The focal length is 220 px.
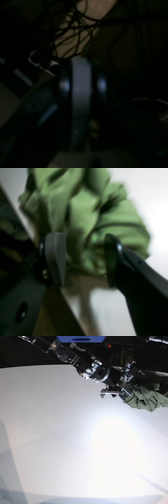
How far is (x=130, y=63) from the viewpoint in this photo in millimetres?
872

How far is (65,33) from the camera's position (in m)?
0.88

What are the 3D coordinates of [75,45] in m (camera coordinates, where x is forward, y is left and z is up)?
(0.877, 0.034, 0.154)

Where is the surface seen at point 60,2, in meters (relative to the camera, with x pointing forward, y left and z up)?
(0.871, 0.094, 0.321)

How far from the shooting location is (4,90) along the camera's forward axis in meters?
0.89

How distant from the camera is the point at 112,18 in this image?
2.854ft

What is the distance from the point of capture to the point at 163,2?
2.832 ft

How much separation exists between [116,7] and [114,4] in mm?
15

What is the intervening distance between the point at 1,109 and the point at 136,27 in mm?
633

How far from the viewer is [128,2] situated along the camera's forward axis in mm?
866

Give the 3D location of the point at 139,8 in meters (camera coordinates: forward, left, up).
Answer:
(0.865, -0.213, 0.292)

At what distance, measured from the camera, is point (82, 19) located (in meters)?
0.87

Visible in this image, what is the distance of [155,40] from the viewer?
0.86 m

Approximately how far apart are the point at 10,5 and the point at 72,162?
686mm

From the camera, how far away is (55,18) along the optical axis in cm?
87.3
